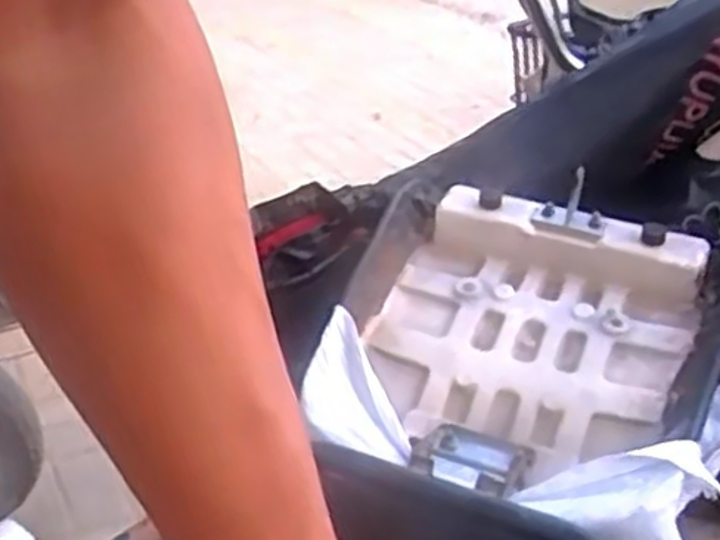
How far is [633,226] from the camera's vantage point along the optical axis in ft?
2.665

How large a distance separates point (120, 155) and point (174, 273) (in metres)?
0.040

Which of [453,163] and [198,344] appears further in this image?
[453,163]

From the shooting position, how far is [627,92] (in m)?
0.927

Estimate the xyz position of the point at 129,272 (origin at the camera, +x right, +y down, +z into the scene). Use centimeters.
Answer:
(-7.2, 0.1, 30.2)

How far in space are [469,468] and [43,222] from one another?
414 mm

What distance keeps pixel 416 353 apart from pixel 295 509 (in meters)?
0.447

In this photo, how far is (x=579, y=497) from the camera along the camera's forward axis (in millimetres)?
610

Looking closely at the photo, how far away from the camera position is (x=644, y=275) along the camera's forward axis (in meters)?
0.793

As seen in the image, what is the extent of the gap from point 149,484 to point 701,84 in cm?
68.8

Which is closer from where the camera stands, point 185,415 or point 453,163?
point 185,415

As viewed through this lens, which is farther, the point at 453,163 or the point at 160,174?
the point at 453,163

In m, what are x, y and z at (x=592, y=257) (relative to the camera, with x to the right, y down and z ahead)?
(0.196, -0.011, 0.809)

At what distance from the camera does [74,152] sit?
0.975ft

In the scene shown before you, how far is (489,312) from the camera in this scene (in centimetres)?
78.0

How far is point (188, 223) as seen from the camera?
0.303 m

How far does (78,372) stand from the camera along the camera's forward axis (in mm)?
318

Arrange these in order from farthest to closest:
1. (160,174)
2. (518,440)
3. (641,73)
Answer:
(641,73) > (518,440) > (160,174)

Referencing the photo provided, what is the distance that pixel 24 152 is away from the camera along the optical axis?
0.297 meters

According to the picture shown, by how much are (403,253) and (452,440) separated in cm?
19.6

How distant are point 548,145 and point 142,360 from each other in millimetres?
728

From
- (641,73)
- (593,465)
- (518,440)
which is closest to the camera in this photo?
(593,465)

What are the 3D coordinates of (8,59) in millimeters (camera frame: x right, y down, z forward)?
(-105, -63, 289)
